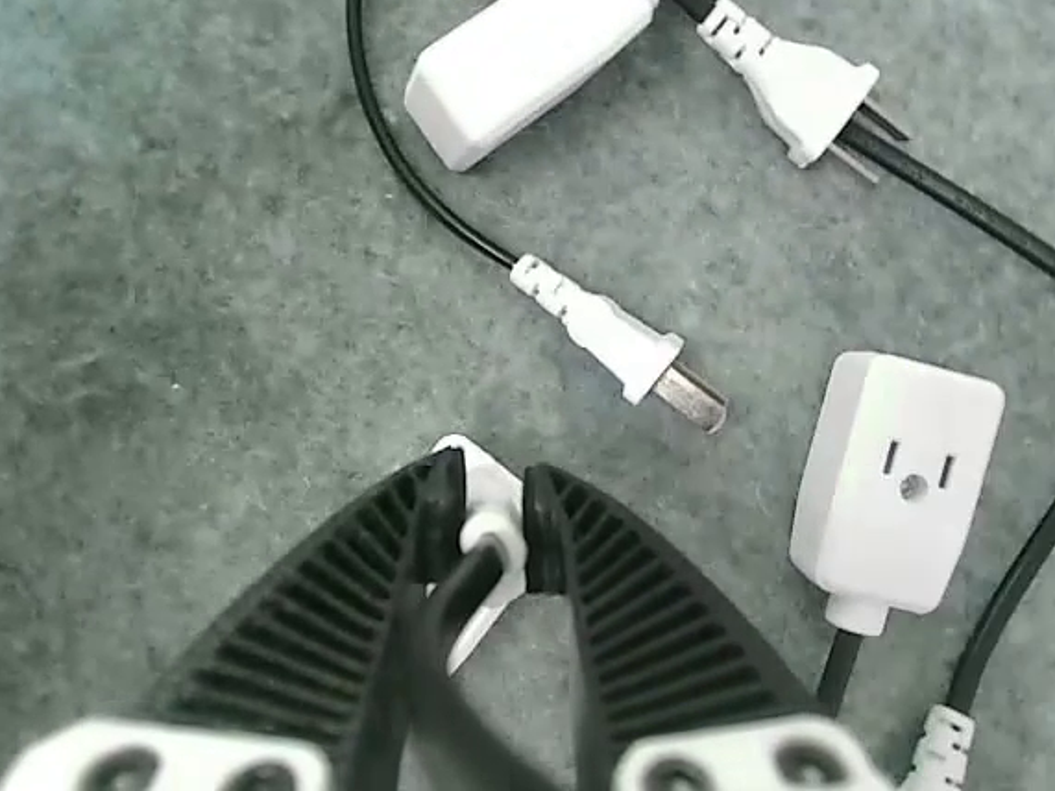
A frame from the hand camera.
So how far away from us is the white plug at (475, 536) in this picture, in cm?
About 12.3 centimeters.
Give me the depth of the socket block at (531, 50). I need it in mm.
About 159 millimeters.
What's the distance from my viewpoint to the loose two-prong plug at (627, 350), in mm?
About 170 millimeters.
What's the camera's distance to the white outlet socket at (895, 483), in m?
About 0.167 meters.
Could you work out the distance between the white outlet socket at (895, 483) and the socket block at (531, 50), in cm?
About 11.0 centimeters.
